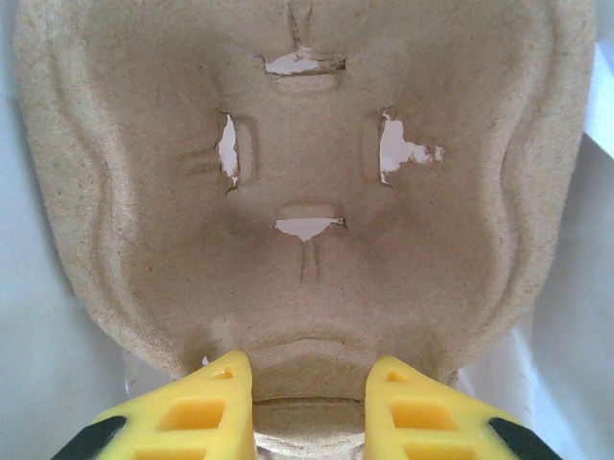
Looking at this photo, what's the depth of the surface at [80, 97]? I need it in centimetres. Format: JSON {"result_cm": 7}
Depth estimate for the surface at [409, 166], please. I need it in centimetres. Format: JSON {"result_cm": 11}
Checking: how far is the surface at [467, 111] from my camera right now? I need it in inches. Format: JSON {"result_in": 3}
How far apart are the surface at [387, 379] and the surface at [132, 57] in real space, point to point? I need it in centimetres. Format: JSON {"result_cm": 8}
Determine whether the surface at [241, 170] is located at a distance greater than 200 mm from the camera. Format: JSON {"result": false}
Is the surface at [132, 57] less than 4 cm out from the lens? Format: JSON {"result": false}
